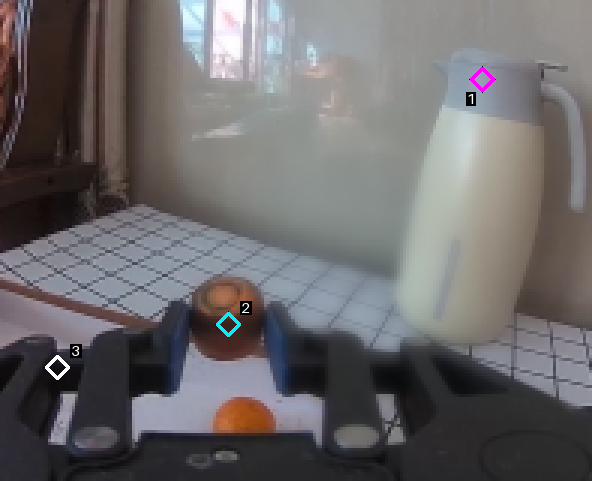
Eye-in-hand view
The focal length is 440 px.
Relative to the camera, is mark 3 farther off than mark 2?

no

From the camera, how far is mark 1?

about 34.2 centimeters

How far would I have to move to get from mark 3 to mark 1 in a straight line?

about 37.5 centimeters

